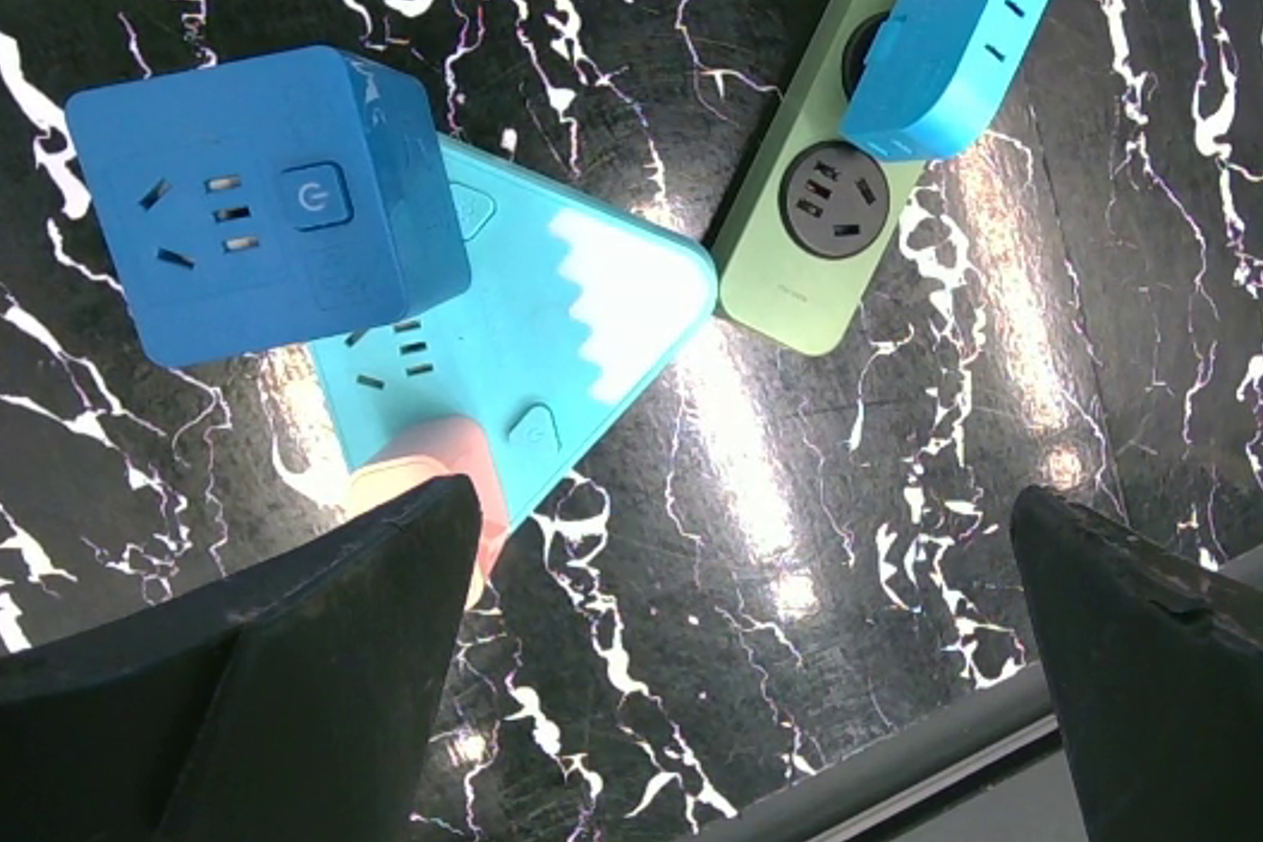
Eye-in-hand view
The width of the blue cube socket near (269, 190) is 76 millimeters.
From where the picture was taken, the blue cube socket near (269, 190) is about 193 millimeters away.
